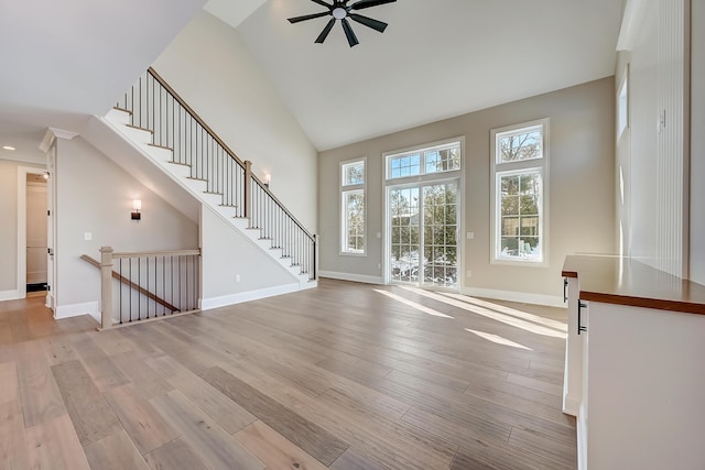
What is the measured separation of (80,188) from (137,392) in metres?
3.59

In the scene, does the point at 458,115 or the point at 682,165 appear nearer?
the point at 682,165

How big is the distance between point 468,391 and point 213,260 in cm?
383

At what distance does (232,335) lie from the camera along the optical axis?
128 inches

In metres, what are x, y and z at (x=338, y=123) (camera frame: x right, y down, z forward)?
(-0.32, -2.58, 6.70)

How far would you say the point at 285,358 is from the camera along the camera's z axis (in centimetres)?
265

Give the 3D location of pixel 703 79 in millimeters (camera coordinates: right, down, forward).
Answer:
(1619, -717, 1333)

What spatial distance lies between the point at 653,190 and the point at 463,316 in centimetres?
243

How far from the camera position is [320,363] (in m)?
2.54

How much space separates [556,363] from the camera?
2514 mm

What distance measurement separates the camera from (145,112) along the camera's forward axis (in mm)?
4750

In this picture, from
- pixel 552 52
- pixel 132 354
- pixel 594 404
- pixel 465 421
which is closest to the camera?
pixel 594 404

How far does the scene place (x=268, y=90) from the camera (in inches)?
260

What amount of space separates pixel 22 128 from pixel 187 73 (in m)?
2.59

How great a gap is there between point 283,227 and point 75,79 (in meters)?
4.03

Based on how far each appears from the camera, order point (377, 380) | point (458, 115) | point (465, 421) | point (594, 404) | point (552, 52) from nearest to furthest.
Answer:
point (594, 404) → point (465, 421) → point (377, 380) → point (552, 52) → point (458, 115)

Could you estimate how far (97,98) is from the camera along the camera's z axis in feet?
9.61

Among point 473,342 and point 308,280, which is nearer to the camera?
point 473,342

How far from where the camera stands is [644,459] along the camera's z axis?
975 mm

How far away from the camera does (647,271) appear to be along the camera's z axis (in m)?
1.71

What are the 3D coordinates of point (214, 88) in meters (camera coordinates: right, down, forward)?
(-2.74, -2.90, 5.73)

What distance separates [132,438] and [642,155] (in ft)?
13.6

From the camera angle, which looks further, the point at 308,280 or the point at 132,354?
the point at 308,280
